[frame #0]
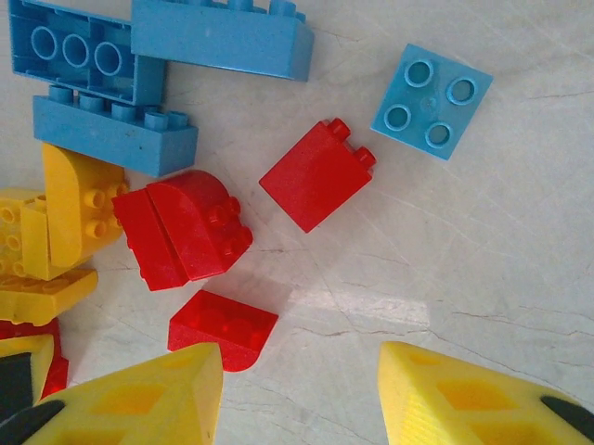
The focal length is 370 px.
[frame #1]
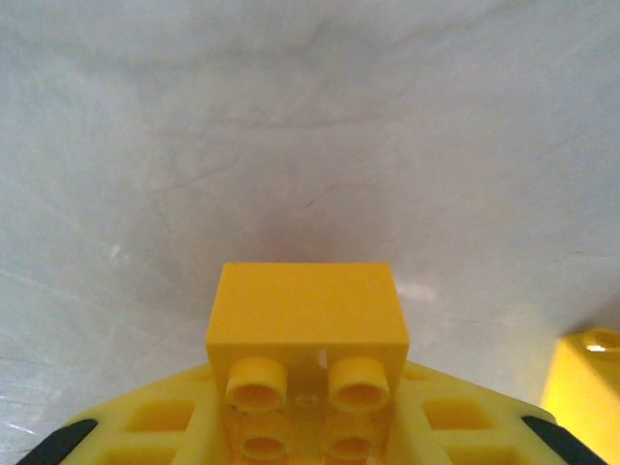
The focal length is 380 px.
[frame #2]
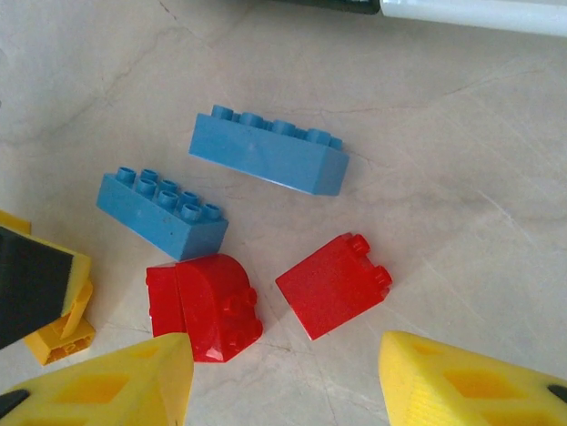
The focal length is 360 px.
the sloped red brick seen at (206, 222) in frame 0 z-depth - 15.6 centimeters
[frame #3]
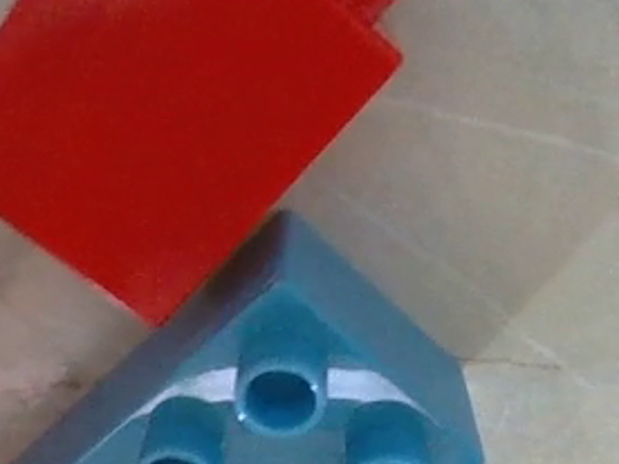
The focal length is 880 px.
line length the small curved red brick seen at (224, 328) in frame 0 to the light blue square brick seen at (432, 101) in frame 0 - 13.6 centimeters
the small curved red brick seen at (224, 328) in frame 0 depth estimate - 17.9 centimeters
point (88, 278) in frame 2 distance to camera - 24.2 centimeters
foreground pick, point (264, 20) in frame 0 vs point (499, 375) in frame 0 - point (499, 375) in frame 0
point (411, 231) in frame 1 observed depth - 9.5 centimeters
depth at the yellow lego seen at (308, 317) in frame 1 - 6.4 centimeters
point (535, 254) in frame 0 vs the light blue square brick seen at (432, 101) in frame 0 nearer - the light blue square brick seen at (432, 101) in frame 0
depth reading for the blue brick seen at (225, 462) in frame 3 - 9.8 centimeters
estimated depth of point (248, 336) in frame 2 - 17.1 centimeters
